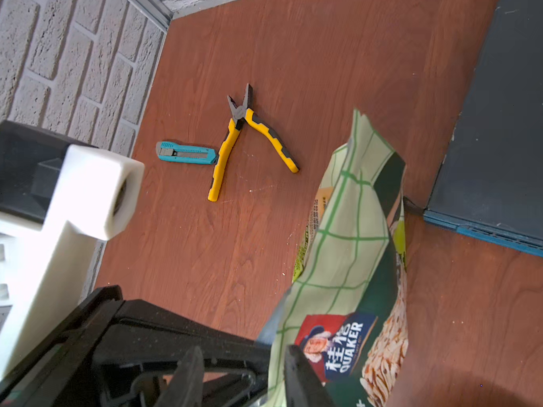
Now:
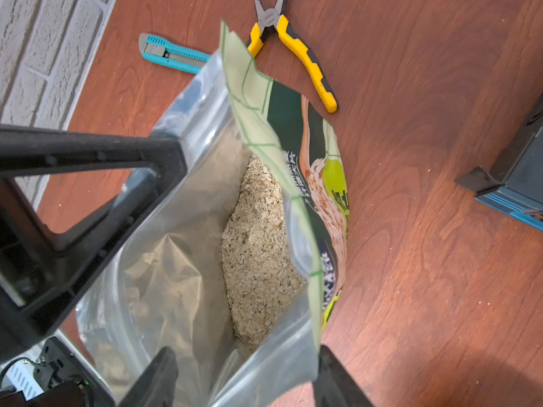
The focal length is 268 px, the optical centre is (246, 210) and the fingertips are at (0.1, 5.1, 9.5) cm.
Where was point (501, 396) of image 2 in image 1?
out of view
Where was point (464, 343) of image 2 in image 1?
[449, 367]
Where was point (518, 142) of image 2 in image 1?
[438, 169]
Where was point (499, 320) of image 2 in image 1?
[476, 338]
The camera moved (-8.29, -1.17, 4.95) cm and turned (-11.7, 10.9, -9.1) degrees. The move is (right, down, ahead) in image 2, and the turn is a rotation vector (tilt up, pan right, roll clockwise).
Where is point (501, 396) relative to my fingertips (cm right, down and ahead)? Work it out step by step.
Match in image 1: out of view, so can't triangulate
Depth by eye ≈ 22.4 cm
Right of the camera ≈ 21.4 cm
Down from the camera ≈ 14.5 cm
From the fingertips = (right, down, depth) - fingertips = (21.4, 14.5, 22.4) - (0.1, 5.1, 9.5) = (21.3, 9.4, 12.9) cm
Would closing now pinch that exact spot? no
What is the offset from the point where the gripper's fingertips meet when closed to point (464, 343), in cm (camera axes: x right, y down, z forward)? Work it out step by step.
Match in image 1: (449, 367)
Lens distortion: small
Without the rotation = (449, 367) rotated by (11.7, -10.9, 9.1) degrees = (347, 309)
Disparity in x = 347 - 464 = -117 px
Pixels from centre = 347 - 246 = 101 px
Depth = (focal length × move right - pixels from centre × move ahead) / disparity = (268 × (-8.29) - 101 × 4.95) / (-117) = (-2221.72 - 499.95) / (-117) = -2721.67 / (-117) = 23.3 cm
Right of the camera ≈ 19.1 cm
Down from the camera ≈ 10.8 cm
From the fingertips = (right, down, depth) - fingertips = (19.1, 10.8, 23.3) - (0.1, 5.1, 9.5) = (19.0, 5.7, 13.8) cm
Would closing now pinch that exact spot? no
